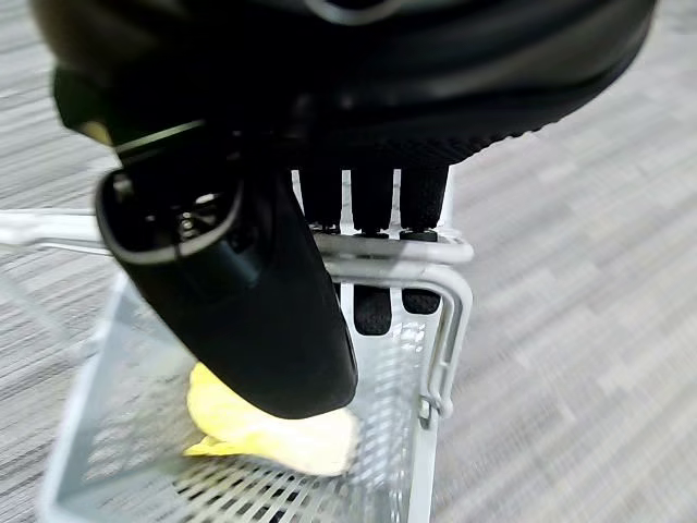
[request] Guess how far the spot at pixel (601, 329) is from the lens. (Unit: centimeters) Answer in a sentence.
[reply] The spot at pixel (601, 329) lies at roughly 68.8 cm from the camera.
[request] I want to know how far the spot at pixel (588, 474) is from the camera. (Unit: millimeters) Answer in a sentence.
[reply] In camera coordinates, the spot at pixel (588, 474) has a depth of 566 mm.
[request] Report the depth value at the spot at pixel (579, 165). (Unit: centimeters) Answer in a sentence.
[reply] The z-distance from the camera to the spot at pixel (579, 165) is 91.9 cm.
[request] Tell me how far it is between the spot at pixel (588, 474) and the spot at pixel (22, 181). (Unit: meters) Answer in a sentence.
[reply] As the crow flies, the spot at pixel (588, 474) to the spot at pixel (22, 181) is 1.310 m.
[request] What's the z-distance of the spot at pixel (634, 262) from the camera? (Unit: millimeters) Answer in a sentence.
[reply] The distance between the lens and the spot at pixel (634, 262) is 778 mm.
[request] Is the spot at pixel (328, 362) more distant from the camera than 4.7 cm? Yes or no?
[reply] yes
